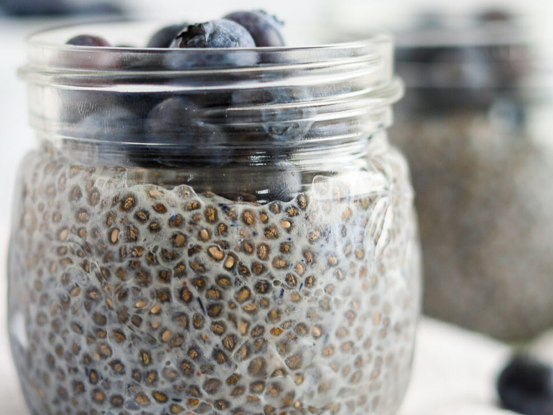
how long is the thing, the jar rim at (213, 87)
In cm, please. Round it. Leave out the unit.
7
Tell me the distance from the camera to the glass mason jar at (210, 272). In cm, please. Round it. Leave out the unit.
28
